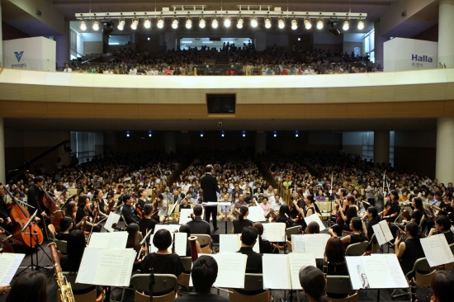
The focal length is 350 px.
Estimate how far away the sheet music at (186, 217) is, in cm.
736.5
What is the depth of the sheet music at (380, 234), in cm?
551.2
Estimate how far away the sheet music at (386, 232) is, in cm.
559.4
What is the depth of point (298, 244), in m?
4.852
